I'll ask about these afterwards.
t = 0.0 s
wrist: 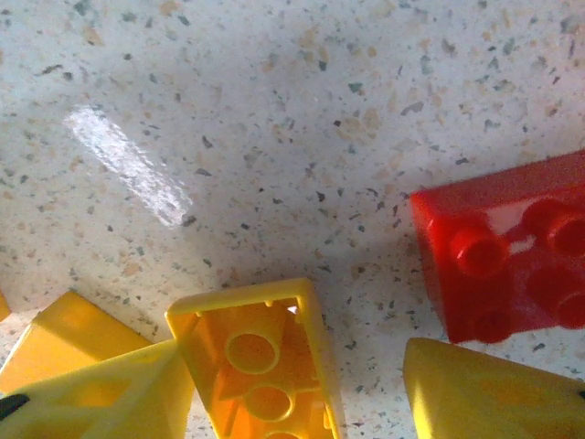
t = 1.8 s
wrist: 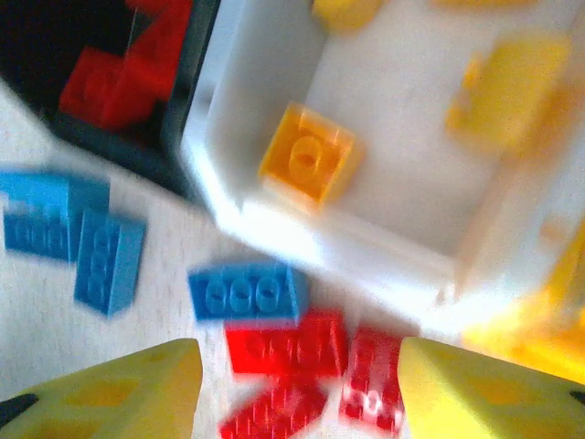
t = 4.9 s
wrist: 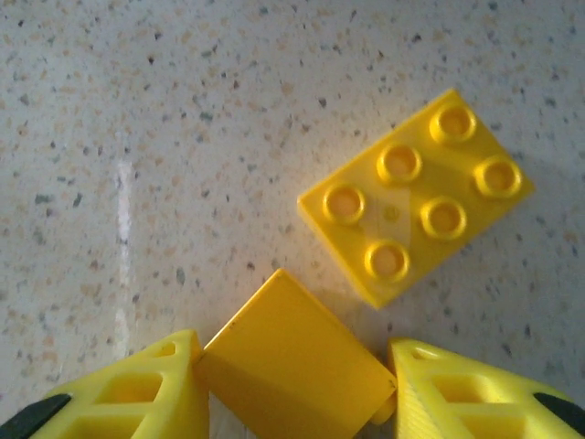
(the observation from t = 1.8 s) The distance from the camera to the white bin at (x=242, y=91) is 12.8 centimetres.
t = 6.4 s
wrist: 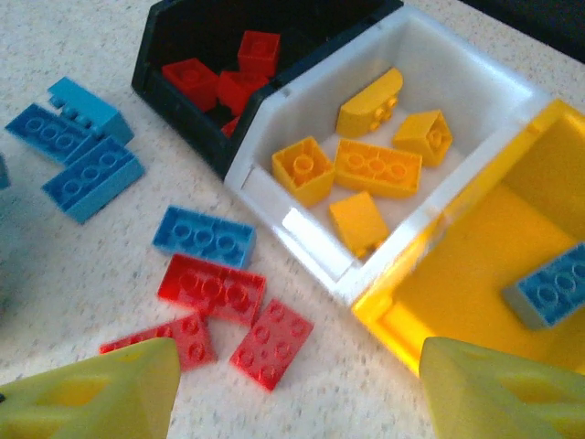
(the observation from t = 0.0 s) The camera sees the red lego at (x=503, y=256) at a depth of 6.9 centimetres.
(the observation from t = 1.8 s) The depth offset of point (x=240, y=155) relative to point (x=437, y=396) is 7.7 centimetres.
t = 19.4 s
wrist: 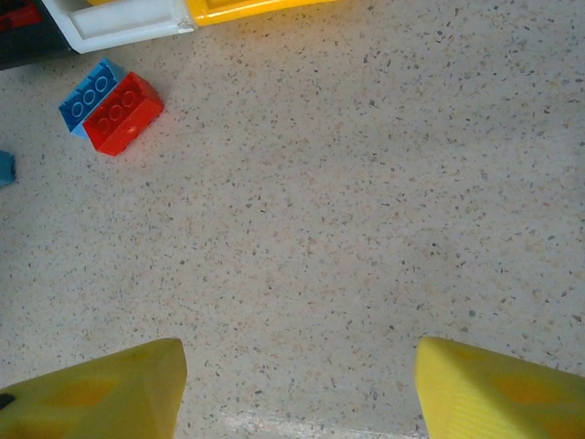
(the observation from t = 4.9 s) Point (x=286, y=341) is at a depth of 8.0 centimetres.
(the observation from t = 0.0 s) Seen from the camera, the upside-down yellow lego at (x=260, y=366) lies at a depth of 8.5 centimetres.
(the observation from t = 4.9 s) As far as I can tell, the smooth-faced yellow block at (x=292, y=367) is 8.0 centimetres from the camera.
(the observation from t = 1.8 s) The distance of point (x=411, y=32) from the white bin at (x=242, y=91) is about 9.3 centimetres.
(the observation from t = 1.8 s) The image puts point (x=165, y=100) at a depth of 20.5 centimetres.
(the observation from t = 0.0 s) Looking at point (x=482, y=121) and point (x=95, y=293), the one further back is point (x=95, y=293).
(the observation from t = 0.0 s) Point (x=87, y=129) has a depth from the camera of 8.9 centimetres.
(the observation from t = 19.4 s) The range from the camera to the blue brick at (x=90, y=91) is 30.1 centimetres.
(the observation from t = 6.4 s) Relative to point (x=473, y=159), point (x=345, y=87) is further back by 5.3 centimetres.
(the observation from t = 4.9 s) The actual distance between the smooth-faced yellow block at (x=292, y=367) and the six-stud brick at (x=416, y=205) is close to 4.6 centimetres.
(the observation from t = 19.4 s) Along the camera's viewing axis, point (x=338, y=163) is 24.1 centimetres out.
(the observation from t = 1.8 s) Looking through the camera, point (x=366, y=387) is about 17.8 centimetres away.
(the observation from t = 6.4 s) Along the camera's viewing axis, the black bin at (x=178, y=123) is 26.8 centimetres out.
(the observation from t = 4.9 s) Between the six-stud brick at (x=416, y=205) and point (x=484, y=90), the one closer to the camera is the six-stud brick at (x=416, y=205).
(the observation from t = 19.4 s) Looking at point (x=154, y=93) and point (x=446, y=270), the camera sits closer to point (x=446, y=270).
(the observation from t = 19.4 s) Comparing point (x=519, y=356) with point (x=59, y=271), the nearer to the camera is point (x=519, y=356).
